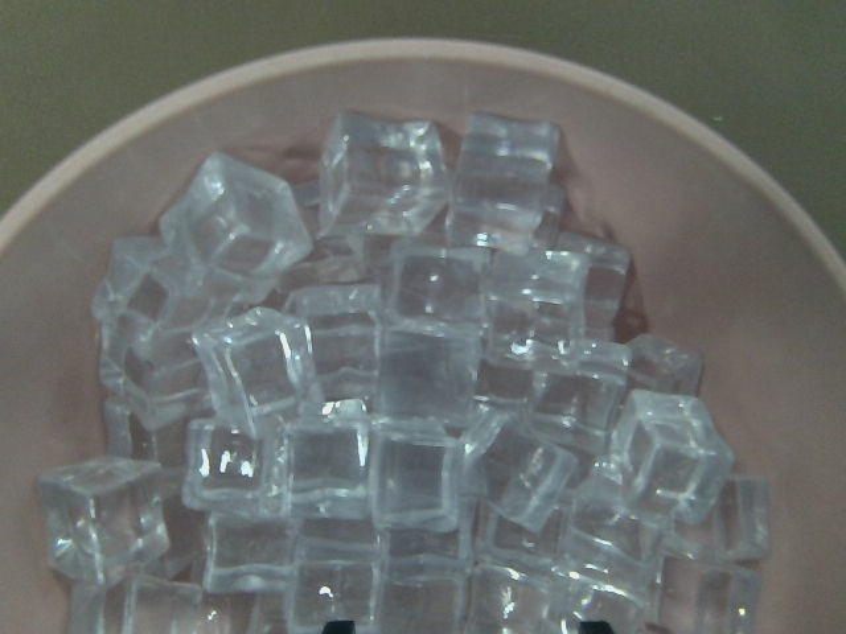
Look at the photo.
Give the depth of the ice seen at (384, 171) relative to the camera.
13.5 cm
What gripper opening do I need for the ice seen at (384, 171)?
2.8 cm
